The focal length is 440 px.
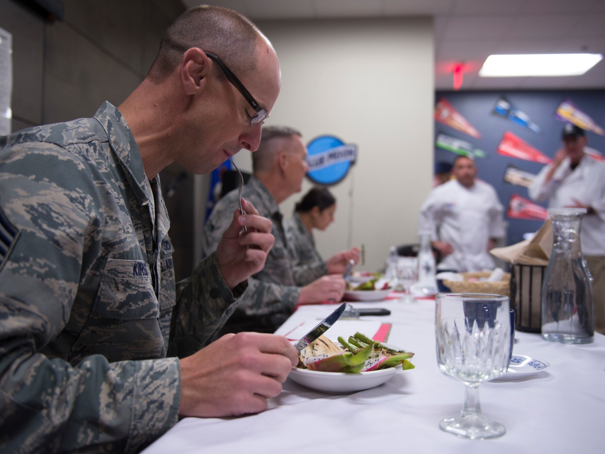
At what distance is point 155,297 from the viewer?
817 millimetres

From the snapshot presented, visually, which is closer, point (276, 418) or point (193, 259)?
point (276, 418)

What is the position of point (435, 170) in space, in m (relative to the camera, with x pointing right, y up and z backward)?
(1.90, 0.81, -6.28)

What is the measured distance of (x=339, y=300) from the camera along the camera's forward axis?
1.78 metres

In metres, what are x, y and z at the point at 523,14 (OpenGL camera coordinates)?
(2.06, 1.98, -4.07)

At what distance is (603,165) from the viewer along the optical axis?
4.03m

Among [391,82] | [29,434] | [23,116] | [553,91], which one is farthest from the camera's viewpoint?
[553,91]

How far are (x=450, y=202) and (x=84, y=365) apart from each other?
417 cm

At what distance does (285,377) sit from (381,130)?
377 centimetres

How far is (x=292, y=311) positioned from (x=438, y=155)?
5.10 meters

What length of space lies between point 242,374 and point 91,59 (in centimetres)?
255

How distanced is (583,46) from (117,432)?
5742 mm

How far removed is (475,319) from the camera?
1.82 feet

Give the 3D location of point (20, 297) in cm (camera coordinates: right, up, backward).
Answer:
(-34, -8, -54)

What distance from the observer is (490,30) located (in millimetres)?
4379

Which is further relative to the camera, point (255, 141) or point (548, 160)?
point (548, 160)

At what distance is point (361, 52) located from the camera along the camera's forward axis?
166 inches

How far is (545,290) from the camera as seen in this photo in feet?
3.43

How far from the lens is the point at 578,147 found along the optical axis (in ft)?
13.3

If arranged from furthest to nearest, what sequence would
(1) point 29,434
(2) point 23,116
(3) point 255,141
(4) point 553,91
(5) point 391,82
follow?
(4) point 553,91 > (5) point 391,82 > (2) point 23,116 > (3) point 255,141 > (1) point 29,434

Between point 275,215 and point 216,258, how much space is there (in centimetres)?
104

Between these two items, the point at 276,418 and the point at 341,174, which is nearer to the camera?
the point at 276,418

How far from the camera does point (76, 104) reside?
243 cm
